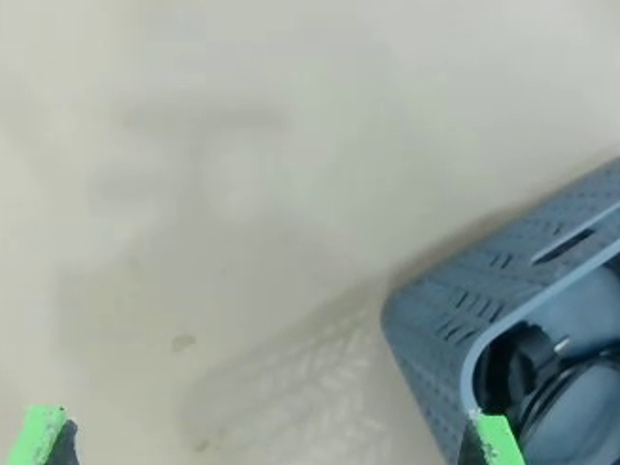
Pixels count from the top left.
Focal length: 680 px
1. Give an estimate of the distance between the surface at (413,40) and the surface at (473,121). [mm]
They're about 57 millimetres apart.
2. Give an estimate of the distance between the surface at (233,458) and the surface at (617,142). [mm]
They're about 297 millimetres apart.
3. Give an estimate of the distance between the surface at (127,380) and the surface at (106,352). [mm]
They're about 19 millimetres apart.
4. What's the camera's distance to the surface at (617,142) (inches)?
That's 15.6 inches.
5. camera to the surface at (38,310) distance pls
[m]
Around 0.333 metres.
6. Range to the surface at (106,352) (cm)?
Roughly 34.2 centimetres from the viewpoint.
